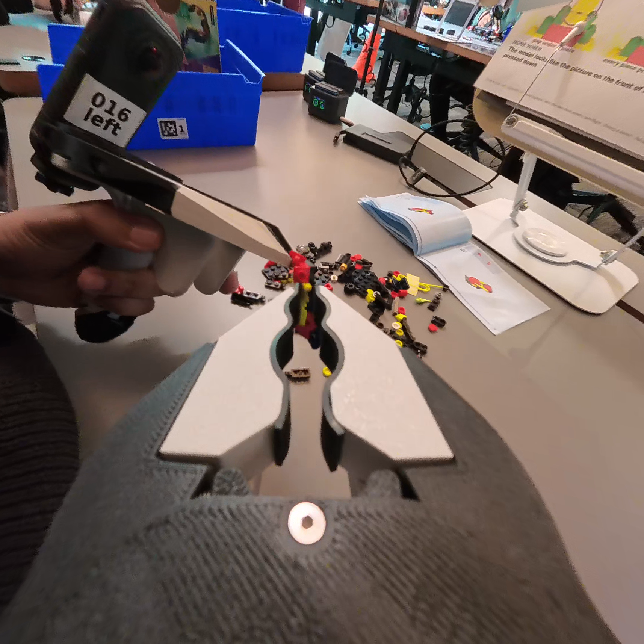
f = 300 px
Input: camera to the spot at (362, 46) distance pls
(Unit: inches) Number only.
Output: 182.9
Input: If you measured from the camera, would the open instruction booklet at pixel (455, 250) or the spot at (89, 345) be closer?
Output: spot at (89, 345)
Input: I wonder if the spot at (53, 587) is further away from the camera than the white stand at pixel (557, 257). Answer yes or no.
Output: no
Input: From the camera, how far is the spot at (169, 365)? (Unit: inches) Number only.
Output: 9.6
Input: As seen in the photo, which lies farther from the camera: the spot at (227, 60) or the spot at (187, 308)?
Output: spot at (227, 60)
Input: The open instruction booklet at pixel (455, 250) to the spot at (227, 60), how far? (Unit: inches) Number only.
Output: 21.7
